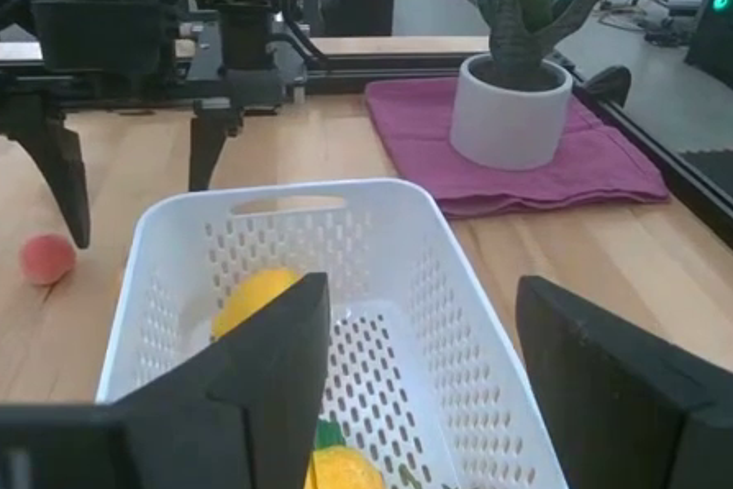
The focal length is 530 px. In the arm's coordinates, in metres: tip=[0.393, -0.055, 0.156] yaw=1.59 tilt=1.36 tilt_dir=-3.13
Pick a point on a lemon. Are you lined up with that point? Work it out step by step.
Lemon: at (268, 283)
Spot straight below the gripper: below the image
Gap right in the image ≈ -0.061 m
Gap up in the image ≈ 0.147 m
Image right, in the arm's axes = (cos(yaw), sin(yaw)) = (cos(1.59), sin(1.59)) = (-0.019, 1.000)
Image up, in the arm's axes = (-sin(yaw), cos(yaw)) = (-1.000, -0.019)
Move = gap right × image right + gap up × image up = -0.061 × (-0.019, 1.000) + 0.147 × (-1.000, -0.019) = (-0.146, -0.064) m
Target = tip + move = (0.393, -0.055) + (-0.146, -0.064) = (0.247, -0.119) m
Distance to move = √((-0.146)² + (-0.064)²) = 0.159 m
Lined up (within 0.02 m)? 0.159 ≥ 0.02, so no
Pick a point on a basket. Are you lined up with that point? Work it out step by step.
Basket: at (428, 402)
Spot straight below the gripper: below the image
Gap right in the image ≈ 0.029 m
Gap up in the image ≈ 0.103 m
Image right, in the arm's axes = (cos(yaw), sin(yaw)) = (cos(1.59), sin(1.59)) = (-0.019, 1.000)
Image up, in the arm's axes = (-sin(yaw), cos(yaw)) = (-1.000, -0.019)
Move = gap right × image right + gap up × image up = 0.029 × (-0.019, 1.000) + 0.103 × (-1.000, -0.019) = (-0.104, 0.027) m
Target = tip + move = (0.393, -0.055) + (-0.104, 0.027) = (0.289, -0.028) m
Distance to move = √((-0.104)² + 0.027²) = 0.107 m
Lined up (within 0.02 m)? 0.107 ≥ 0.02, so no
